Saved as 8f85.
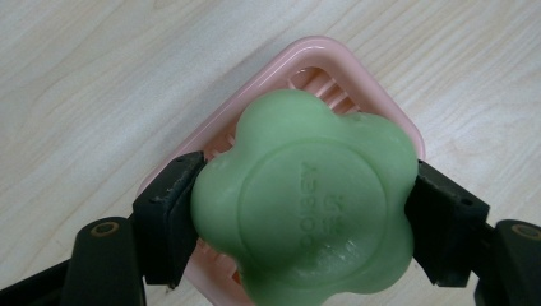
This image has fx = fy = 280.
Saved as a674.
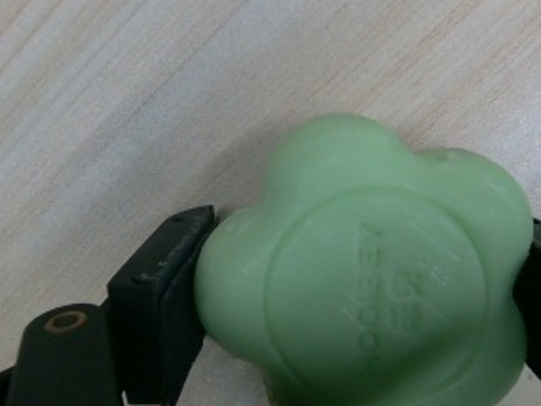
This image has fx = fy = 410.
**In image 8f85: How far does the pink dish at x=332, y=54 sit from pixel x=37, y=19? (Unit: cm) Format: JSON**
{"estimate_cm": 15.1}

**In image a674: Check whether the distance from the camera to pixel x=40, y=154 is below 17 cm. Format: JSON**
{"estimate": true}

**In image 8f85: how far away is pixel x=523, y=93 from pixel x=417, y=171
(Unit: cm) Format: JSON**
{"estimate_cm": 13.4}

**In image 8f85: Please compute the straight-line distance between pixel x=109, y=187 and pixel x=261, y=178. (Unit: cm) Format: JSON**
{"estimate_cm": 11.7}

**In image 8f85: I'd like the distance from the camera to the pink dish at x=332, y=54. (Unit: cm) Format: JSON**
{"estimate_cm": 12.1}

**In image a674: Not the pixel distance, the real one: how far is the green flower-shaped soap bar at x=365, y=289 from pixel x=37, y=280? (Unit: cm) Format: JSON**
{"estimate_cm": 8.9}

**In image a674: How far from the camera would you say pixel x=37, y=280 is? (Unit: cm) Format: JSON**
{"estimate_cm": 11.3}

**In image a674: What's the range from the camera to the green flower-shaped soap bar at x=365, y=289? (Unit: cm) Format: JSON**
{"estimate_cm": 6.7}

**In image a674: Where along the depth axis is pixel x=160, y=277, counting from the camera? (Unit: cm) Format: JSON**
{"estimate_cm": 6.9}

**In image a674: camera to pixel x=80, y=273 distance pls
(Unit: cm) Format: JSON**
{"estimate_cm": 11.1}

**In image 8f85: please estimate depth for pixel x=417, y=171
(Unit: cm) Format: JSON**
{"estimate_cm": 8.2}

